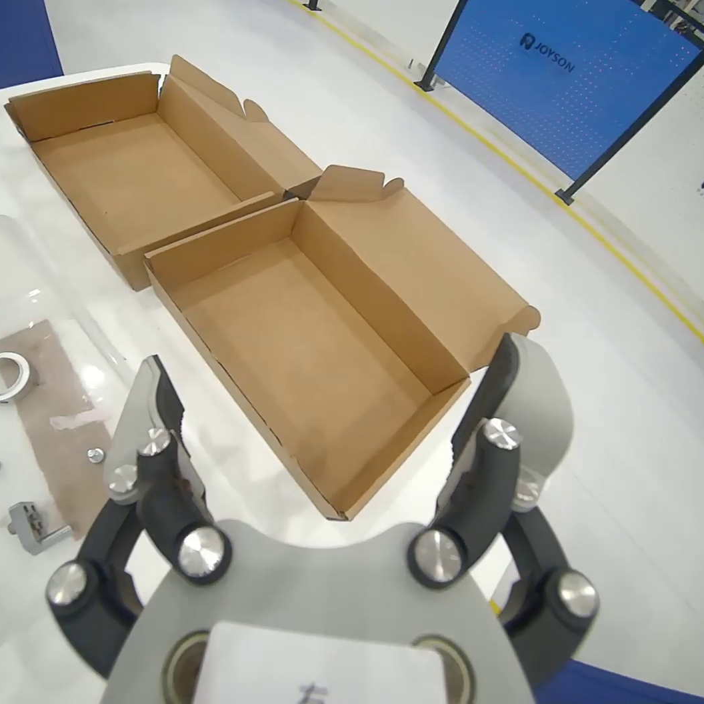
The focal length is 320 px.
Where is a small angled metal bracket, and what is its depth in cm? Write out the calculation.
Location: (34, 527)
Edges: (24, 548), (44, 517)
Span in the image = √((44 − 24)² + (548 − 517)²) = 37 px
Physical span ≈ 2.8 cm
Depth = focal length × physical span ÷ span in the image = 320 × 2.8 ÷ 37 = 24.2 cm
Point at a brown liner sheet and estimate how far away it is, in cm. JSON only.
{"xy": [67, 388], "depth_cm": 30.5}
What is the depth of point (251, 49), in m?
2.17
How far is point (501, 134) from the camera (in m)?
2.51
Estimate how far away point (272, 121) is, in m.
1.84
